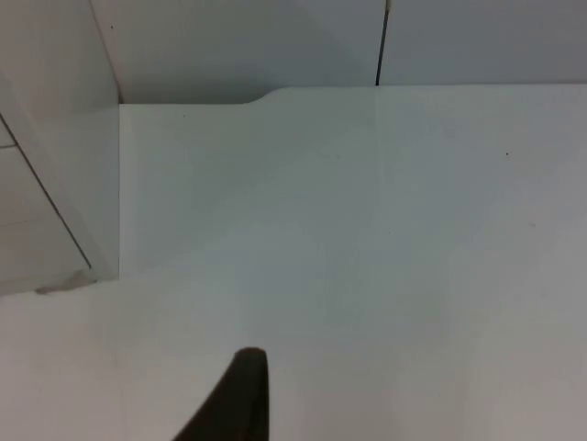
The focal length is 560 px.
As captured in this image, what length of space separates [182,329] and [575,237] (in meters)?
0.37

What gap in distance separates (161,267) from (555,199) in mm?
385

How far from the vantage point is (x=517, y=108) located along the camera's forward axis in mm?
630

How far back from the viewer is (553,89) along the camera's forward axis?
64.9 cm

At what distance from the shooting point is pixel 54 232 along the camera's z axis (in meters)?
0.44

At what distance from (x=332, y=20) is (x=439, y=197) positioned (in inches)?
8.41

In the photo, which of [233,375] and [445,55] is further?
[445,55]

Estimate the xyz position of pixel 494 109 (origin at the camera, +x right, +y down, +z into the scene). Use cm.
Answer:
(22.6, -14.2, 63.1)

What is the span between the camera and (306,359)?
0.46 metres

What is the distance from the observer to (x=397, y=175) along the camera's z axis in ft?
1.89

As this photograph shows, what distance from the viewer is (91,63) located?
1.738 feet

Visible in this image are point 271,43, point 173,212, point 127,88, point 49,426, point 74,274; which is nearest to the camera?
point 49,426

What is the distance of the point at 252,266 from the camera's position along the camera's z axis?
51.3 cm

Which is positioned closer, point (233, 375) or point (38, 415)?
point (233, 375)

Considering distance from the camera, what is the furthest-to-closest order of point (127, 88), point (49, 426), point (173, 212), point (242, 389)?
point (127, 88) > point (173, 212) > point (49, 426) > point (242, 389)

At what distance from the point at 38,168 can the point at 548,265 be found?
42.8cm

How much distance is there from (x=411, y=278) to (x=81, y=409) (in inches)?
11.60

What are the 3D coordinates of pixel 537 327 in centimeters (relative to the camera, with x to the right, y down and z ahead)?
(20.6, 7.6, 47.3)

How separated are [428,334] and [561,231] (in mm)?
175

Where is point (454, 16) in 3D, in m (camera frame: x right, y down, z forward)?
(0.167, -0.227, 0.581)

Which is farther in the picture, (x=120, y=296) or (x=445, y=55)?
(x=445, y=55)

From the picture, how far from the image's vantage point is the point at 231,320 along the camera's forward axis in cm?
48.1

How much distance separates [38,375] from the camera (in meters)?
0.46
